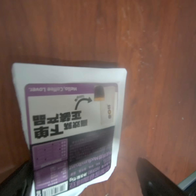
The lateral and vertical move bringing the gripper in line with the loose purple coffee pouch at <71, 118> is 1.3 cm left and 3.5 cm up.
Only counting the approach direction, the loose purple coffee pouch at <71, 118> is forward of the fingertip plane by 1.2 cm.
